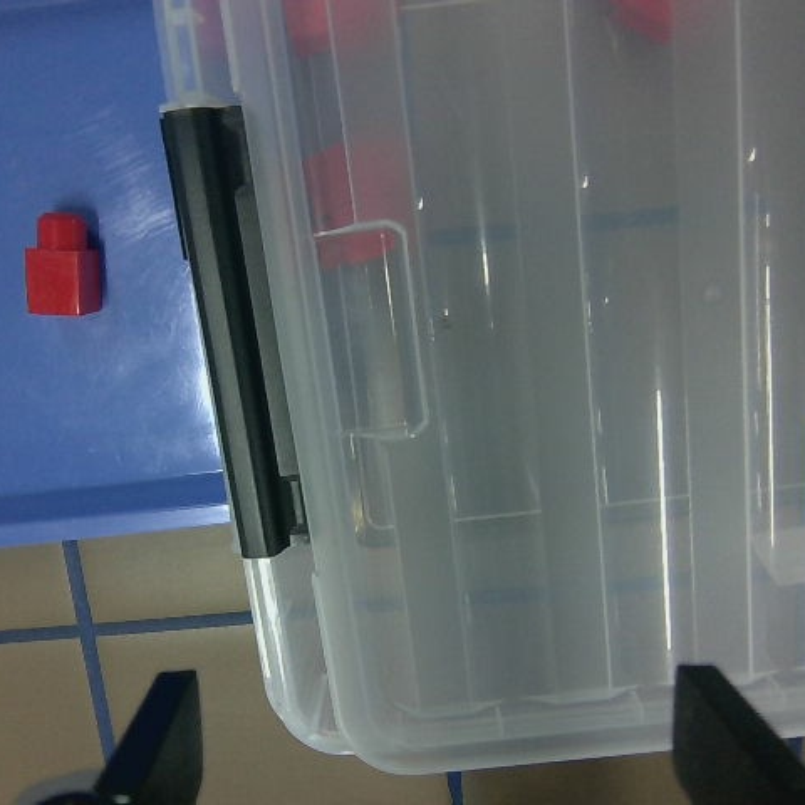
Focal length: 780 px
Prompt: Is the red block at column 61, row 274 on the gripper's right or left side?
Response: left

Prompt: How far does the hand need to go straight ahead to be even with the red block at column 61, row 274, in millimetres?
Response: 293 mm

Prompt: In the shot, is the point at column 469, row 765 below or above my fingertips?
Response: below

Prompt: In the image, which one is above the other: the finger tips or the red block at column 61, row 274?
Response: the red block at column 61, row 274

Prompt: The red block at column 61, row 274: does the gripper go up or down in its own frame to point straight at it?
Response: up

